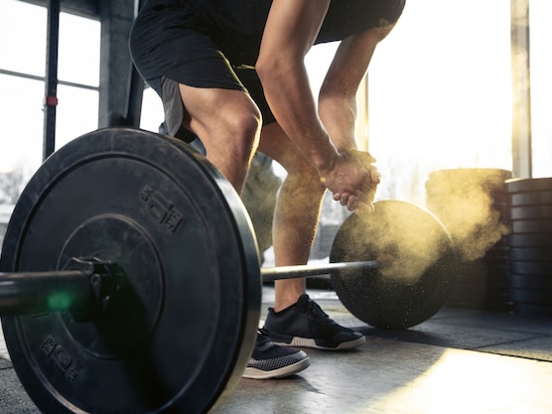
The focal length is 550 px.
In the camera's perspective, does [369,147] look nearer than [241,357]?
No

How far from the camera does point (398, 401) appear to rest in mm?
1111

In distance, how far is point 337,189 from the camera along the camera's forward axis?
1.27m

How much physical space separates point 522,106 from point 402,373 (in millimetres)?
2684

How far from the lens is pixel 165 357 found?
2.51ft

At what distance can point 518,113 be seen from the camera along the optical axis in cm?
352

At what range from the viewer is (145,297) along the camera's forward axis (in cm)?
77

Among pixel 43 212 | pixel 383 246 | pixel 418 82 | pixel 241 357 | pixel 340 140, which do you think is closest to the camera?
pixel 241 357

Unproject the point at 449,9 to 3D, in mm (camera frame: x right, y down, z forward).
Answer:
(1282, -1462, 4069)

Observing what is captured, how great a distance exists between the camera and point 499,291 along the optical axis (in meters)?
3.02

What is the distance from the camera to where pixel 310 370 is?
4.55 feet

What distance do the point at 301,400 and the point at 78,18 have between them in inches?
282

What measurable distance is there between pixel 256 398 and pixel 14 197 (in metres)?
5.74

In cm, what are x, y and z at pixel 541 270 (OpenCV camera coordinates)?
(134, 32, 278)

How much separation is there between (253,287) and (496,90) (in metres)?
3.42

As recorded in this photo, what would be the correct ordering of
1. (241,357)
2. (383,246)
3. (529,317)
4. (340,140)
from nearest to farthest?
(241,357), (340,140), (383,246), (529,317)

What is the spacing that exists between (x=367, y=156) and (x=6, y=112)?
18.6 feet

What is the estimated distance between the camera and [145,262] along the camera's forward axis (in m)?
0.78

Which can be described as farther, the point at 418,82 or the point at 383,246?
the point at 418,82

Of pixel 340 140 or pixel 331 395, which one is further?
pixel 340 140

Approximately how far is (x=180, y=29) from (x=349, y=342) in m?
0.99

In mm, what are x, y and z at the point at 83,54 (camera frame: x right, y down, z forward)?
(-2432, -1935, 6907)

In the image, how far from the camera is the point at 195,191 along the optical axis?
0.75 metres
